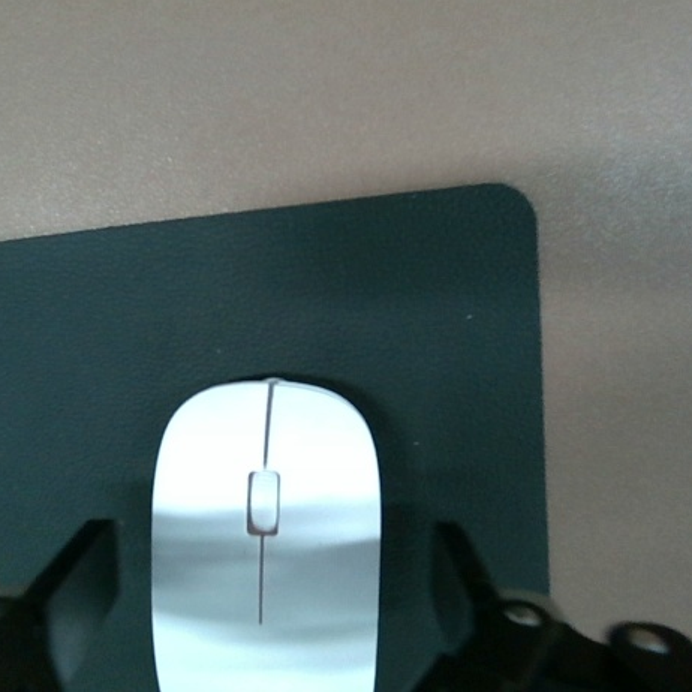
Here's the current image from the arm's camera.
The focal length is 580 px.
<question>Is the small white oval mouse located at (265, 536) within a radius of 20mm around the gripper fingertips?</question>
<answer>no</answer>
